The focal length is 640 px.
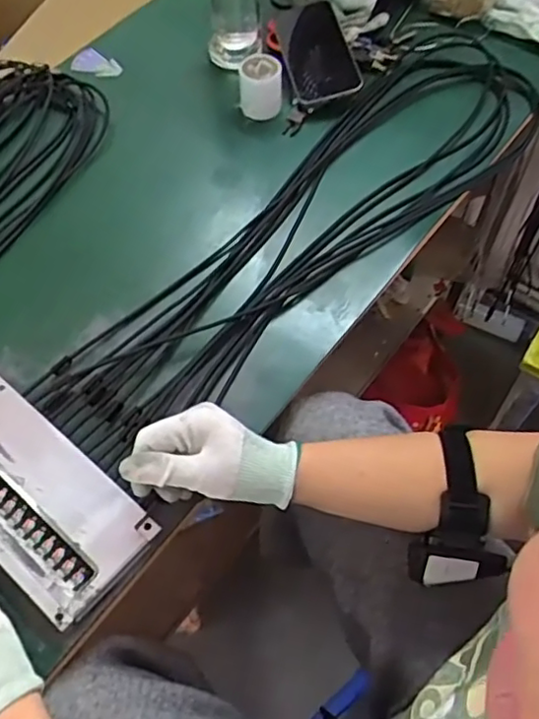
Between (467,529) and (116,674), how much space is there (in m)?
0.289

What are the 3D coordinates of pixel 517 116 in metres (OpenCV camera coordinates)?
(0.287, -0.280, 0.746)

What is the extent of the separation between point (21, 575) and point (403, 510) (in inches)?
11.47

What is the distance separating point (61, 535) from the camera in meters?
0.494

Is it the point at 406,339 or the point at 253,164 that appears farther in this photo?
the point at 406,339

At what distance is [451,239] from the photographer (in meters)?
1.161

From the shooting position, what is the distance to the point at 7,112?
0.745 metres

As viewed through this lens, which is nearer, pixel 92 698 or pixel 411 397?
pixel 92 698

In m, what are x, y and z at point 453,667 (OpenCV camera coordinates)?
(0.113, 0.189, 0.390)

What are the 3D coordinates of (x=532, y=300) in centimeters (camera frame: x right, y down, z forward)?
(59.4, -13.2, 145.0)

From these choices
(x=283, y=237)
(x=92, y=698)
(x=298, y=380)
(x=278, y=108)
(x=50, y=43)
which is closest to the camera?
(x=92, y=698)

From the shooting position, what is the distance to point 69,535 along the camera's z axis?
0.492m

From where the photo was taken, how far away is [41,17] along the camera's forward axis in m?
1.540

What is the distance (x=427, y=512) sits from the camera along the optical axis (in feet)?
1.588

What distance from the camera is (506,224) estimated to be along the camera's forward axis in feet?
3.798

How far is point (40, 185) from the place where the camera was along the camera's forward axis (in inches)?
27.42

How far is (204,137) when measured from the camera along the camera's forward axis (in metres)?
0.764

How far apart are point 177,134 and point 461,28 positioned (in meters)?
0.383

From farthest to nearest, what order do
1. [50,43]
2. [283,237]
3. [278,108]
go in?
[50,43], [278,108], [283,237]

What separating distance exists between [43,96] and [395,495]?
0.591 m

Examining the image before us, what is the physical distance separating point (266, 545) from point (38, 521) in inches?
9.53

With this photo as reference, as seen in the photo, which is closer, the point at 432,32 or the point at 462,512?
the point at 462,512

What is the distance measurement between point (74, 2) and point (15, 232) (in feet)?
3.603
